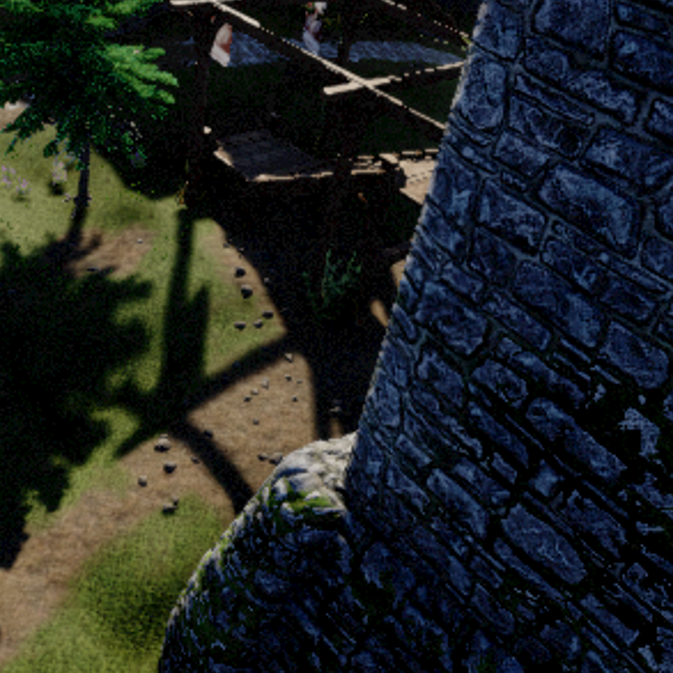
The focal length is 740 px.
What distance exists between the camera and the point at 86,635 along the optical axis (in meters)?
13.2

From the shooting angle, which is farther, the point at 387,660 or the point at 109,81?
the point at 109,81

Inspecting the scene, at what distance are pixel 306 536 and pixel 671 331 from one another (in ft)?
17.8

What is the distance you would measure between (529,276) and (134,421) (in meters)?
12.7

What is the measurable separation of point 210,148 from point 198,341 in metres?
7.77

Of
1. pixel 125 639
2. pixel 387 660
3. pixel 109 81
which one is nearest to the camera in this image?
pixel 387 660

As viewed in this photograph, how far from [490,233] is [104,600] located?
35.2 ft

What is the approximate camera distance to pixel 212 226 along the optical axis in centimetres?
2271

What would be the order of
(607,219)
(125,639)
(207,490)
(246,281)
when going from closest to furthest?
(607,219) < (125,639) < (207,490) < (246,281)

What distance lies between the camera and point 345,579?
936cm

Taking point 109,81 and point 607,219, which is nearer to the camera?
point 607,219

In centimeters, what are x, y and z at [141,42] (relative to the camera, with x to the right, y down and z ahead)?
(-862, -1297, 3056)

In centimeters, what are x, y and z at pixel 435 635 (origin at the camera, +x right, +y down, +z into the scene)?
(105, 325, 864)

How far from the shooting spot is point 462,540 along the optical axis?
815cm

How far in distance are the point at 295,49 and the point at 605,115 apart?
527 inches

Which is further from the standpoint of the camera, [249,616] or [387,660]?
[249,616]

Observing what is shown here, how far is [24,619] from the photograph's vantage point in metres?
13.0

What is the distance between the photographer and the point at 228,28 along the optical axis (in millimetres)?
20713

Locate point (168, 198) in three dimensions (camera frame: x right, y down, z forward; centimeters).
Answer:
(-555, -459, 2341)

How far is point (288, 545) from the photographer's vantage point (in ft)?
31.5

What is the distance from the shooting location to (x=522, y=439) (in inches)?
277

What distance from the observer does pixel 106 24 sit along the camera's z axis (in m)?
19.8

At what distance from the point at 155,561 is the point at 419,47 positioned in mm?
31192
